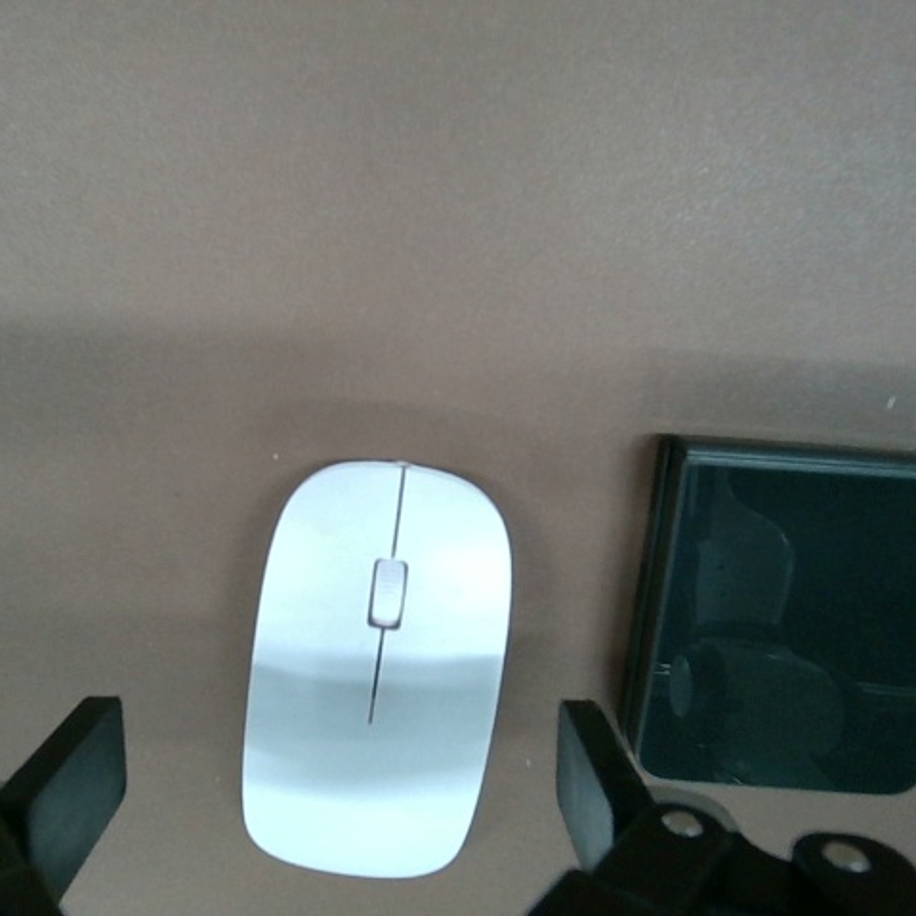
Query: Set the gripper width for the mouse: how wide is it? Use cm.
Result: 5.5 centimetres
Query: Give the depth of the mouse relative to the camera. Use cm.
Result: 16.2 centimetres
